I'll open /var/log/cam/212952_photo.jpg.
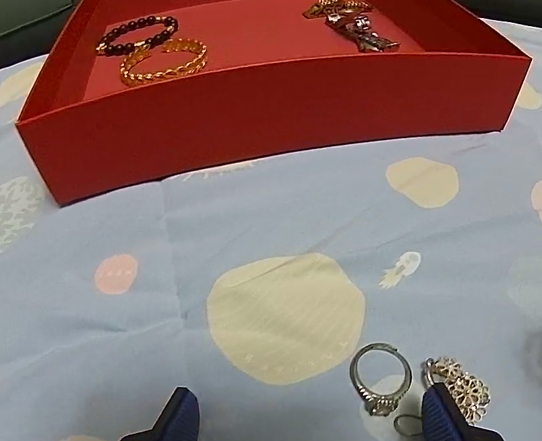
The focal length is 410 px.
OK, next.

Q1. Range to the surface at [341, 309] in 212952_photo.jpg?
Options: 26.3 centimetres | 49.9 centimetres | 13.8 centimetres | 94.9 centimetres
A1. 13.8 centimetres

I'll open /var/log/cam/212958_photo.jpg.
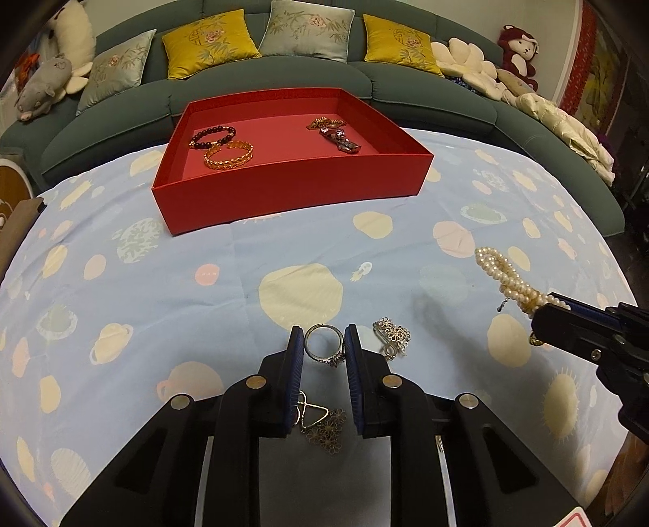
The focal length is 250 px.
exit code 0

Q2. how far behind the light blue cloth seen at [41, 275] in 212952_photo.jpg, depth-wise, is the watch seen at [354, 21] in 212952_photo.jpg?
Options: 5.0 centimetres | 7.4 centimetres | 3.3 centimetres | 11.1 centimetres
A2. 11.1 centimetres

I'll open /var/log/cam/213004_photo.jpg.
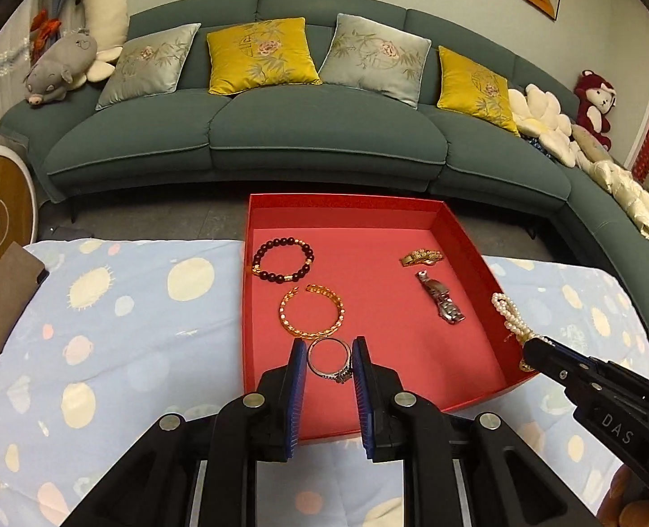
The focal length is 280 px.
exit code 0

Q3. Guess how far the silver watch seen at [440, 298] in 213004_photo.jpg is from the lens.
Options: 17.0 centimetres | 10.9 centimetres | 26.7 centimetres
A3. 26.7 centimetres

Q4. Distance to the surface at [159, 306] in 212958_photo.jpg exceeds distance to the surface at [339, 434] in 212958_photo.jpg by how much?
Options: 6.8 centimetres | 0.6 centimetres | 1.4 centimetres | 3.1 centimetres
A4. 3.1 centimetres

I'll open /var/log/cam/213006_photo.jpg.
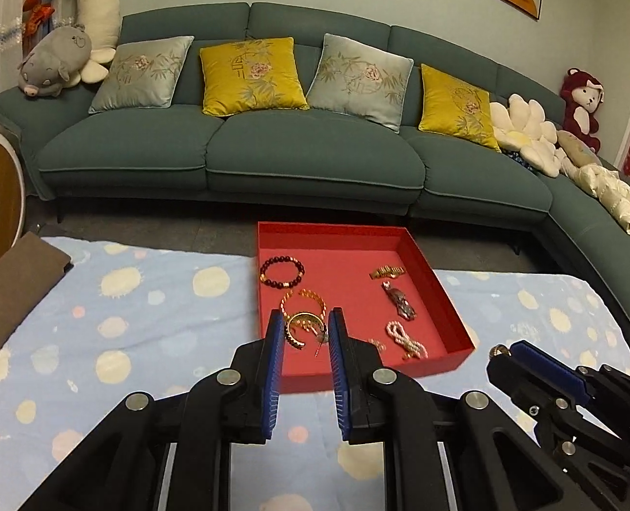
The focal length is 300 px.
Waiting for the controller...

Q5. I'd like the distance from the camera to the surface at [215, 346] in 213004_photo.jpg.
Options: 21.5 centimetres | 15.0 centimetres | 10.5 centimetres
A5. 21.5 centimetres

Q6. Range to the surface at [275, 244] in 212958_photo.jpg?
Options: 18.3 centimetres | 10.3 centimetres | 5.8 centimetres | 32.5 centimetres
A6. 18.3 centimetres

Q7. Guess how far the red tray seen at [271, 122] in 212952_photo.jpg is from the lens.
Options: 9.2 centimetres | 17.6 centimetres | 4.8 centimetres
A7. 17.6 centimetres

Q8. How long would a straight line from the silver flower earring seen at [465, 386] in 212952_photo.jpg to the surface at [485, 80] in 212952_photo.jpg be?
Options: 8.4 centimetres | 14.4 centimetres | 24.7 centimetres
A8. 14.4 centimetres

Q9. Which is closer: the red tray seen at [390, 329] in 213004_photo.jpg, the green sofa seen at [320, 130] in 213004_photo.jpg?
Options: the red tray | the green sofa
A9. the red tray

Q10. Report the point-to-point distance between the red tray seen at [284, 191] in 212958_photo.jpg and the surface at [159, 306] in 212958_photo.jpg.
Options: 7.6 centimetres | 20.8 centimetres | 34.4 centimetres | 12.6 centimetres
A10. 12.6 centimetres

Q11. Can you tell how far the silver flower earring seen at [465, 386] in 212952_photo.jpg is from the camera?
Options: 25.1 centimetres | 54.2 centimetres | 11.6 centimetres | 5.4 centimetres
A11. 11.6 centimetres

